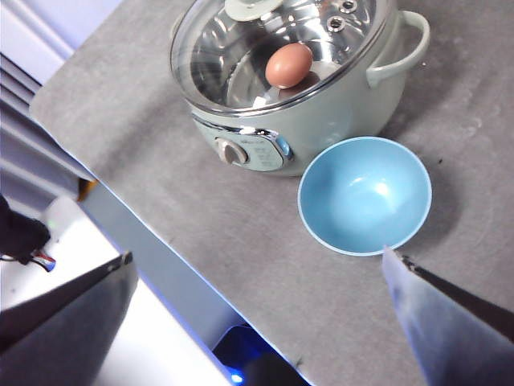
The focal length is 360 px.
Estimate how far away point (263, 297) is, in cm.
39.0
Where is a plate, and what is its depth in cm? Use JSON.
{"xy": [365, 195], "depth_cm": 38.8}
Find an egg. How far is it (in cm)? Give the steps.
Position in the image: (288, 65)
Opposite edges: (270, 84), (308, 47)
Size in pixels = √((308 - 270)² + (84 - 47)²) = 53 px
True size ≈ 5.8 cm
Distance = focal length × true size / size in pixels = 360 × 5.8 / 53 = 39.4 cm
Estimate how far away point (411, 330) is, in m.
0.115
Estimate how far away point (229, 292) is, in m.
0.407
